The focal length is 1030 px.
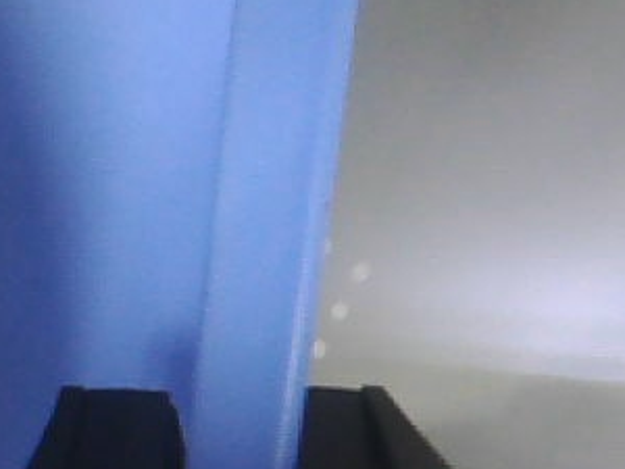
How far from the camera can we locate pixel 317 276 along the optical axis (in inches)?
4.42

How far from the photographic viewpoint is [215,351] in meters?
0.108

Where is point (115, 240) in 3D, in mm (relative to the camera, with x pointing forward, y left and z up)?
(151, 29, -1)

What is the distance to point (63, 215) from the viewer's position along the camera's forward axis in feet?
0.509

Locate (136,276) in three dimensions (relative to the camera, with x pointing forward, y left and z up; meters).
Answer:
(0.149, 0.026, -0.006)

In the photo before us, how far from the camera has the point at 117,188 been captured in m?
0.151

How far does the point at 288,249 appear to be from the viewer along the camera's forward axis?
4.44 inches

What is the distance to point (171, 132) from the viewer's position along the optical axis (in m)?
0.146

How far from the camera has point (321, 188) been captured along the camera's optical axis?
0.114 meters

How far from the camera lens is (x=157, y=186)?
0.486 ft

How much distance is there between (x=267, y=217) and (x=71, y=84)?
0.053 m

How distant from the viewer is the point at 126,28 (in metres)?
0.149

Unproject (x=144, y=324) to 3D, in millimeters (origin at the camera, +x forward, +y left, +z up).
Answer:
(150, 25, -13)
